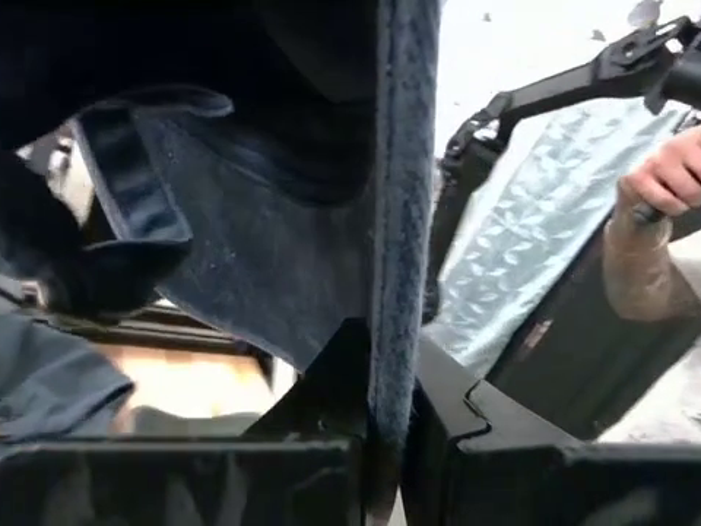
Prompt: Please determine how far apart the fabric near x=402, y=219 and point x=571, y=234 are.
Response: Looks like 8.1 ft.

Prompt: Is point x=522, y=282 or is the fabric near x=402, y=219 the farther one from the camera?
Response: Point x=522, y=282, it's more distant.

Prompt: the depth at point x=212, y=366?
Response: Close to 2.0 ft.

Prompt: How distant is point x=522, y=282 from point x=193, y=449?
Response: Looks like 8.4 ft.

